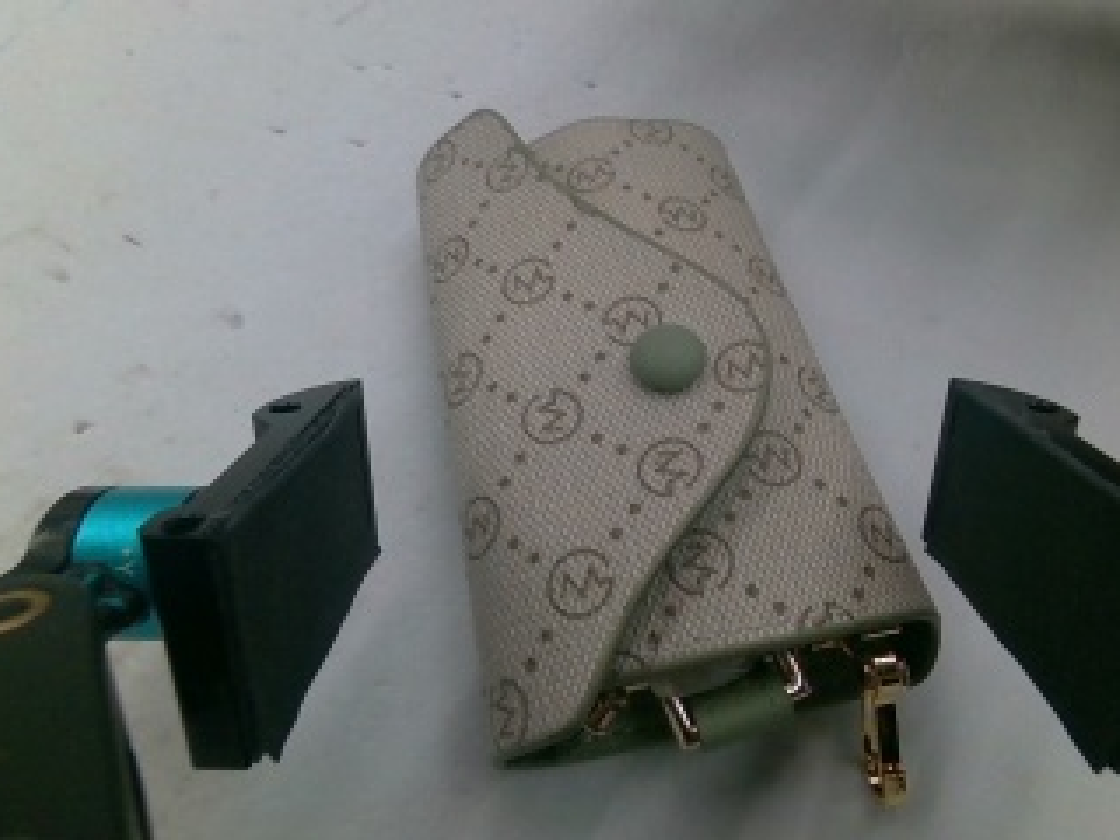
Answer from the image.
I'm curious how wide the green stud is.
1.0 cm
